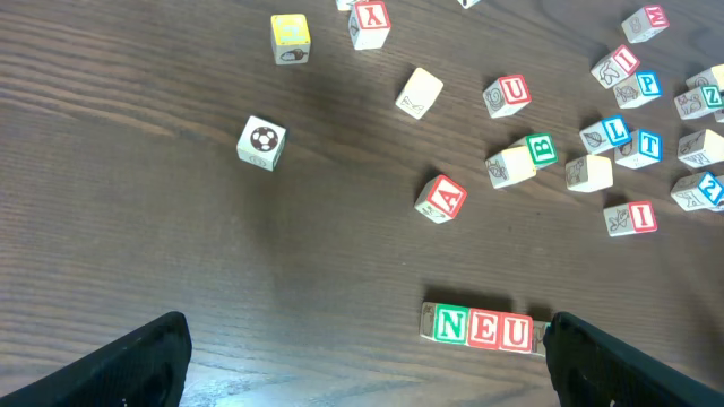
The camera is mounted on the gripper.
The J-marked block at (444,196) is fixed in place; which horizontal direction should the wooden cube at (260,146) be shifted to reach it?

right

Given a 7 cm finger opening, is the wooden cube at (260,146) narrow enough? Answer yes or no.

yes

